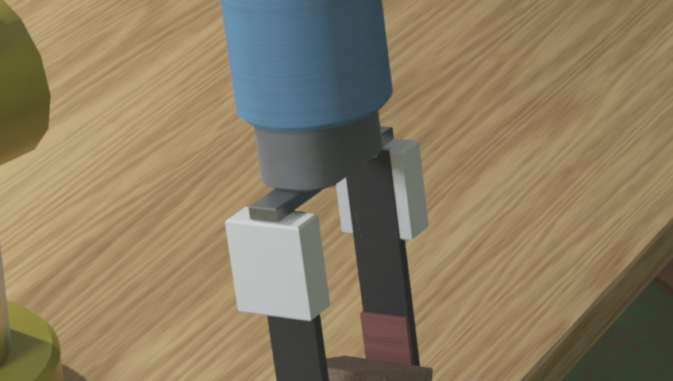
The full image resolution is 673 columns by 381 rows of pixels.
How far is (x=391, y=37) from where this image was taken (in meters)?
1.663

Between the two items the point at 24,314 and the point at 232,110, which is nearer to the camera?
the point at 24,314

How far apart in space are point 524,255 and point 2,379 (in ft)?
1.109

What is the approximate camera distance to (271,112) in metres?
0.940

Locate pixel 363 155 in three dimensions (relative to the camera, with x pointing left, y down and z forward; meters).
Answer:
(-0.011, -0.015, 0.970)

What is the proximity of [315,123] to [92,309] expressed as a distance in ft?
1.497

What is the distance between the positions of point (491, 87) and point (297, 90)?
0.673 metres

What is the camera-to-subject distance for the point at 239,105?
0.956 m

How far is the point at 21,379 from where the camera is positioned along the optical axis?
1.240m

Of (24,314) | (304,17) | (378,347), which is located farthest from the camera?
(24,314)

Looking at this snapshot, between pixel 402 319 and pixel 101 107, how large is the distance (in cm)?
59.5

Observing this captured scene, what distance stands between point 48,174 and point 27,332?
24.1 cm

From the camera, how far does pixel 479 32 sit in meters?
1.667

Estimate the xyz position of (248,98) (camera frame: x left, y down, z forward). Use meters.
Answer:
(0.036, -0.037, 0.946)

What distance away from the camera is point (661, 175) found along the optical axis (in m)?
1.483

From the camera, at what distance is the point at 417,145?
1.010 metres

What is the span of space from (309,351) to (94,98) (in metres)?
0.657

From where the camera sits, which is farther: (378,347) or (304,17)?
(378,347)

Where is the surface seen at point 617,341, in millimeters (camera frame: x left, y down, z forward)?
(-301, 162, 2504)

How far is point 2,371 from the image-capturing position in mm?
1246

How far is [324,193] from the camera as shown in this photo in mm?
1474

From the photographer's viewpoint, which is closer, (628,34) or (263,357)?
(263,357)

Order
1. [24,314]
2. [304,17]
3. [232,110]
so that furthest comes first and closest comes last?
1. [232,110]
2. [24,314]
3. [304,17]
